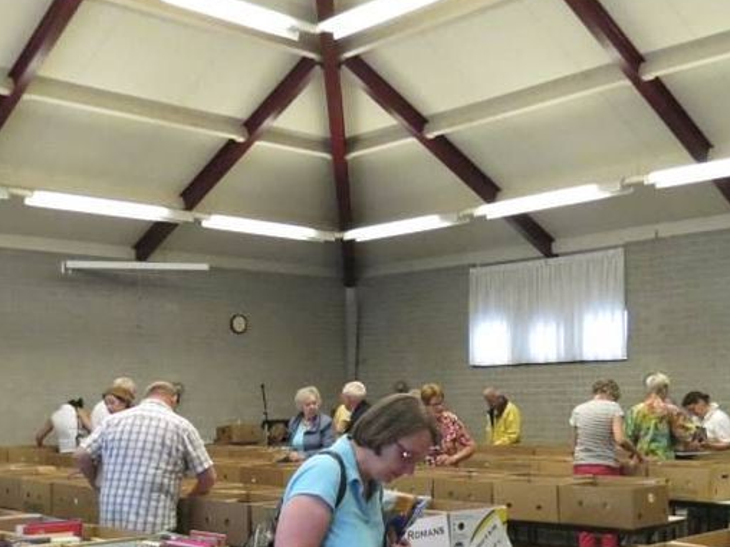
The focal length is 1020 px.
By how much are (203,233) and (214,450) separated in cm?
401

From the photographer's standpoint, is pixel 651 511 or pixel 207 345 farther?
pixel 207 345

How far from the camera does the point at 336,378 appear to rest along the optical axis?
1552 centimetres

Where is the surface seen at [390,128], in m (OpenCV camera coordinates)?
(0.30, -1.73, 12.17)

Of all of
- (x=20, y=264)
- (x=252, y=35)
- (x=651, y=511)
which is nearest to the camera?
(x=651, y=511)

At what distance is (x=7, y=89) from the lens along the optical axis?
9.79 meters

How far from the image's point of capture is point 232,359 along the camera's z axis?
46.9ft

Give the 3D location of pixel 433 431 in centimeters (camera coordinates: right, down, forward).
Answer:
(16, 38, 244)

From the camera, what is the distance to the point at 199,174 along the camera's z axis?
489 inches

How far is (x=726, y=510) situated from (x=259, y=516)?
9.73ft

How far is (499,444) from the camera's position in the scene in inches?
373

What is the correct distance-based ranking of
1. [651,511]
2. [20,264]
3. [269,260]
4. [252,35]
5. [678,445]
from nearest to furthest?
[651,511]
[678,445]
[252,35]
[20,264]
[269,260]

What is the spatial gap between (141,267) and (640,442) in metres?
7.81

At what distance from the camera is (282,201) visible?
13450mm

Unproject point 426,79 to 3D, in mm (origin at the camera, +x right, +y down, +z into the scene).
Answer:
(658, -2090, 11021)

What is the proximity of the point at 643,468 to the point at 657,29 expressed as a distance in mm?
4359

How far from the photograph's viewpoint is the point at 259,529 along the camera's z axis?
2.55m

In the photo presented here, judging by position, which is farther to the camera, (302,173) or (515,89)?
(302,173)

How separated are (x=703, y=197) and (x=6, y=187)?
764cm

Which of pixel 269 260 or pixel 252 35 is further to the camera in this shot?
pixel 269 260

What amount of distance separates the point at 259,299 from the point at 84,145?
13.7 feet

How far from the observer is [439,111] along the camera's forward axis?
11475mm

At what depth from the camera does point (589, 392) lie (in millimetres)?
12462
